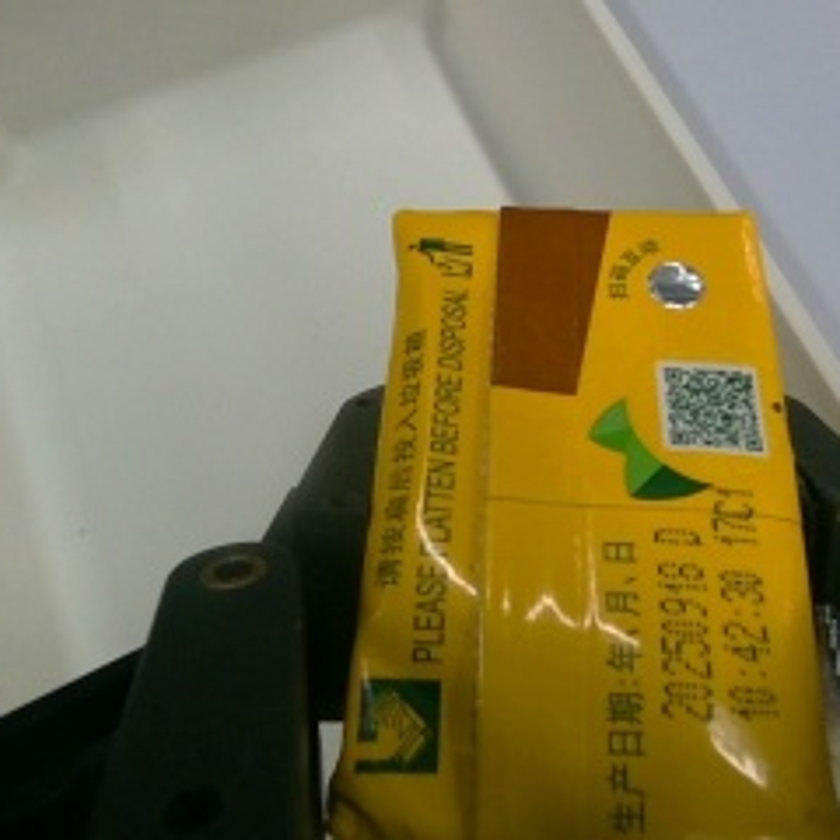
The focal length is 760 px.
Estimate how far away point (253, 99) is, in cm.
26.5
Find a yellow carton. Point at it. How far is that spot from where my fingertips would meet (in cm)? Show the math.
Where the fingertips would meet: pixel (583, 477), depth ≈ 11.2 cm
Yellow carton: pixel (582, 680), depth ≈ 7.0 cm
Ahead = object depth - fingertip depth = 7.0 - 11.2 = -4.2 cm
Right of the fingertips ≈ -0.3 cm
Down from the fingertips ≈ 1.6 cm
Distance = sqrt(ahead^2 + right^2 + down^2) = sqrt((-4.2)^2 + (-0.3)^2 + 1.6^2) = 4.5 cm
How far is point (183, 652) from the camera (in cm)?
6.1
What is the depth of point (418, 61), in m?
0.27
